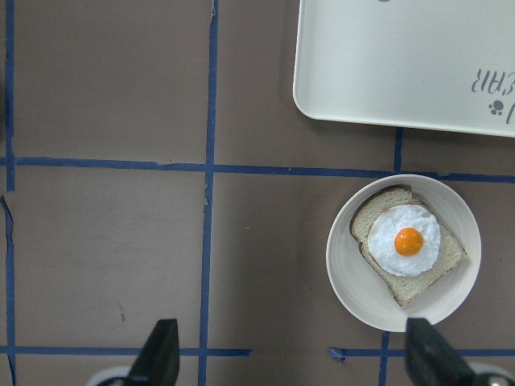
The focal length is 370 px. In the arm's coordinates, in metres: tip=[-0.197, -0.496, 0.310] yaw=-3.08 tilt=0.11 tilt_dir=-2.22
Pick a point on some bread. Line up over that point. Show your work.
Bread: at (405, 289)
Going straight down, the gripper lands at: (253, 232)
Offset right in the picture ~ 0.192 m
Offset up in the picture ~ -0.075 m
Picture right, in the arm's axes = (cos(yaw), sin(yaw)) = (cos(-3.08), sin(-3.08)) = (-0.998, -0.062)
Picture up, in the arm's axes = (-sin(yaw), cos(yaw)) = (0.062, -0.998)
Move = offset right * picture right + offset up * picture up = 0.192 * (-0.998, -0.062) + (-0.075) * (0.062, -0.998) = (-0.196, 0.063) m
New position = tip + move = (-0.197, -0.496) + (-0.196, 0.063) = (-0.393, -0.433) m
Length of the move = sqrt((-0.196)**2 + 0.063**2) = 0.206 m
Lined up before moving (within 0.02 m)? 0.206 >= 0.02, so no
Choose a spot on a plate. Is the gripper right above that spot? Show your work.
Plate: at (362, 291)
Going straight down, the gripper lands at: (253, 232)
Offset right in the picture ~ 0.140 m
Offset up in the picture ~ -0.080 m
Picture right, in the arm's axes = (cos(yaw), sin(yaw)) = (cos(-3.08), sin(-3.08)) = (-0.998, -0.062)
Picture up, in the arm's axes = (-sin(yaw), cos(yaw)) = (0.062, -0.998)
Move = offset right * picture right + offset up * picture up = 0.140 * (-0.998, -0.062) + (-0.080) * (0.062, -0.998) = (-0.145, 0.071) m
New position = tip + move = (-0.197, -0.496) + (-0.145, 0.071) = (-0.342, -0.425) m
Length of the move = sqrt((-0.145)**2 + 0.071**2) = 0.161 m
Lined up (within 0.02 m)? 0.161 >= 0.02, so no
